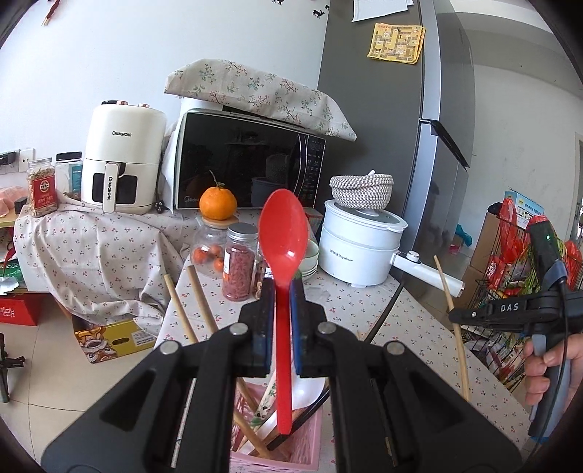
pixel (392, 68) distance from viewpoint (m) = 0.600
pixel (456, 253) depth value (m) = 2.002
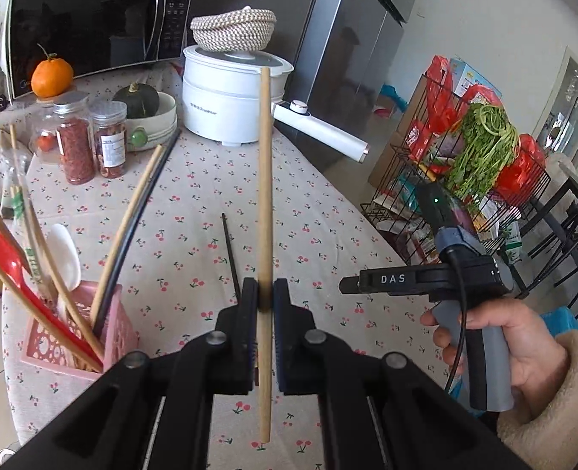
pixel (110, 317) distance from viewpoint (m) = 0.146
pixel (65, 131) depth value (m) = 0.253
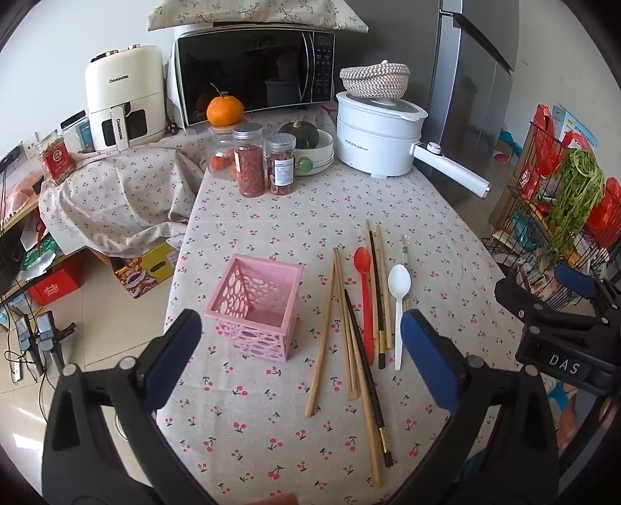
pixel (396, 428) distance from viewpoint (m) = 0.192
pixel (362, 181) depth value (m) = 0.547
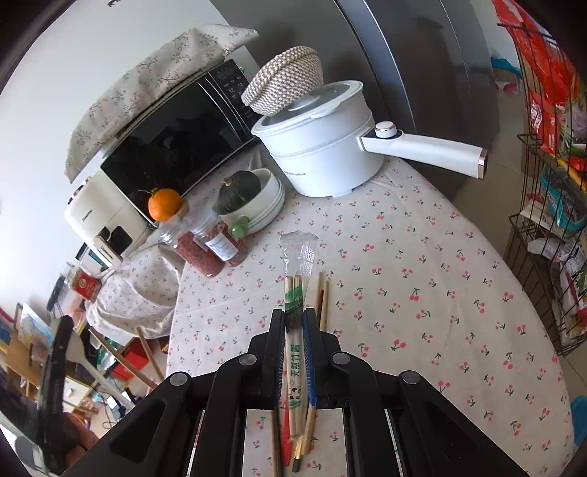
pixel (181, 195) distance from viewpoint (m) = 0.549
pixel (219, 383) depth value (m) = 0.061
